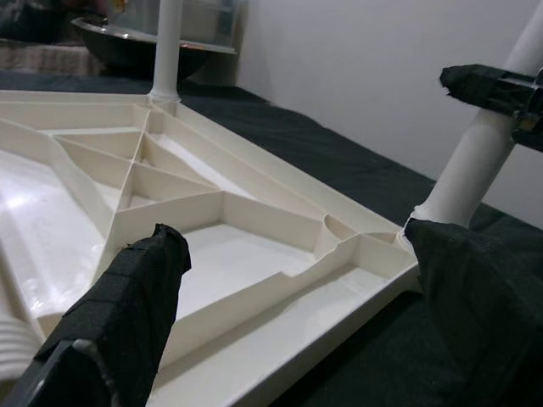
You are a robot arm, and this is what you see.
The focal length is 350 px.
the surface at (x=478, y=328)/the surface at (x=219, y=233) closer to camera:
The surface at (x=478, y=328).
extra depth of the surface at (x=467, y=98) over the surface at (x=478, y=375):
8 inches.
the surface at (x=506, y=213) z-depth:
22 inches.
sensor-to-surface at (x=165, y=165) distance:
15 inches.
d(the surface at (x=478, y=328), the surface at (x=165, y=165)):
14 inches.
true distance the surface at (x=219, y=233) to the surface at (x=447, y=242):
9 inches.
